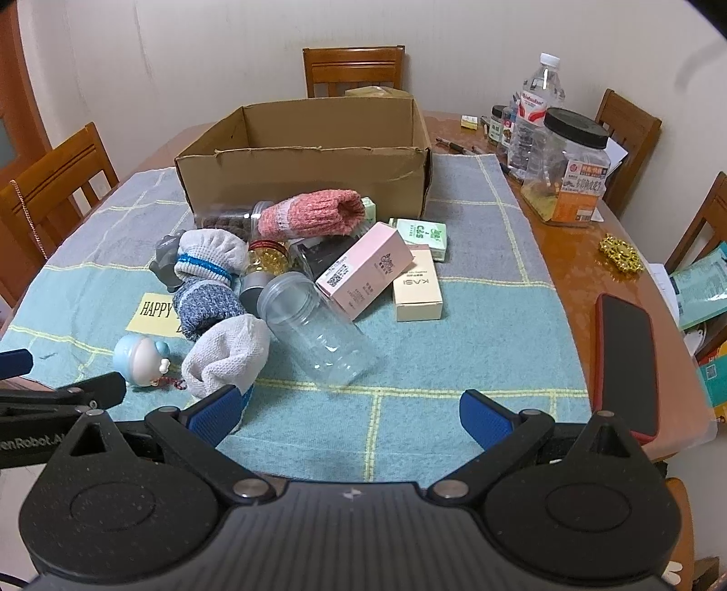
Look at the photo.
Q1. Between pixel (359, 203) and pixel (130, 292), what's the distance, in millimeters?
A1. 286 mm or so.

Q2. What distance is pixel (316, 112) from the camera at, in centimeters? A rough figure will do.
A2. Around 48 cm.

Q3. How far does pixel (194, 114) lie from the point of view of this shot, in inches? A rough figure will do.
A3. Around 50 in.

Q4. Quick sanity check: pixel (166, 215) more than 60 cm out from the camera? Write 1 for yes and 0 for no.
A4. 0

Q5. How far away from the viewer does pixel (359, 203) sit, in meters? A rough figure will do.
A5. Roughly 0.30 m from the viewpoint.

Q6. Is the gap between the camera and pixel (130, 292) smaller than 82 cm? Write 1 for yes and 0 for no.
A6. 1

